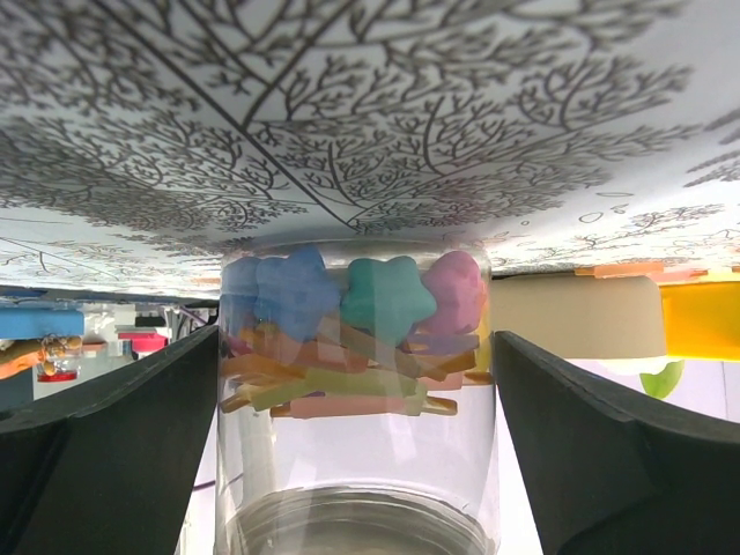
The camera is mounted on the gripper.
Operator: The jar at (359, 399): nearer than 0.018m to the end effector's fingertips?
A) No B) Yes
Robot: A
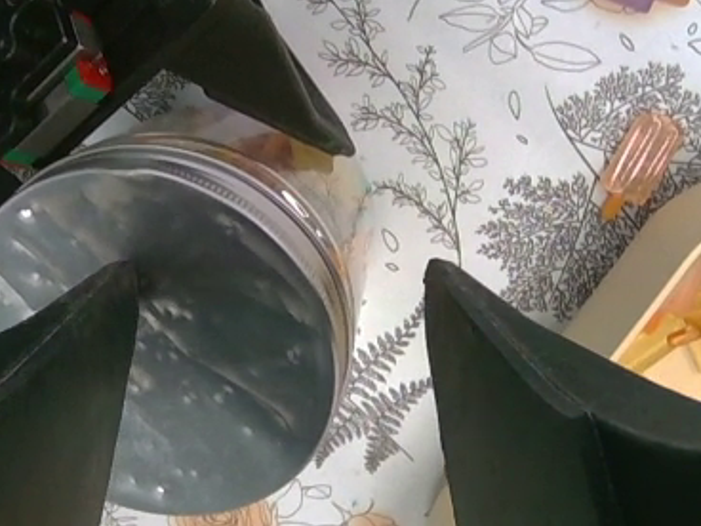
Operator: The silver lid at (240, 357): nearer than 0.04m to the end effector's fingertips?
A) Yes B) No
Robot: A
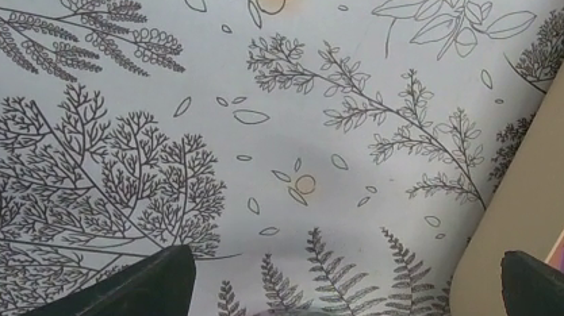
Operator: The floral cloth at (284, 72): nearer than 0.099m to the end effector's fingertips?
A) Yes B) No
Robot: A
